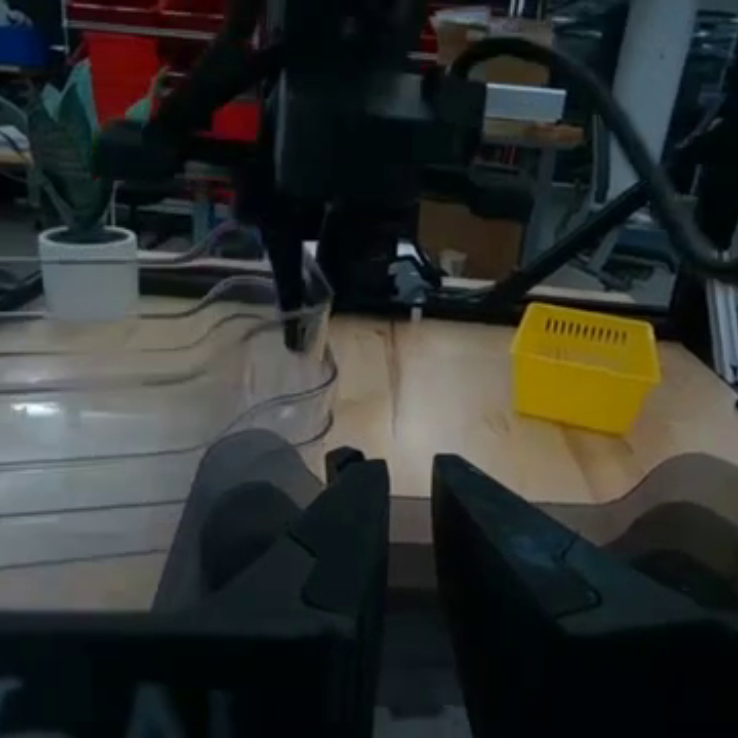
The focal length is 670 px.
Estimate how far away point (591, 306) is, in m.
0.816
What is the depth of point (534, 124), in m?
2.314
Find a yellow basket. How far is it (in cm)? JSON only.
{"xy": [597, 390], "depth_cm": 53.1}
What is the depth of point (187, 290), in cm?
79.9
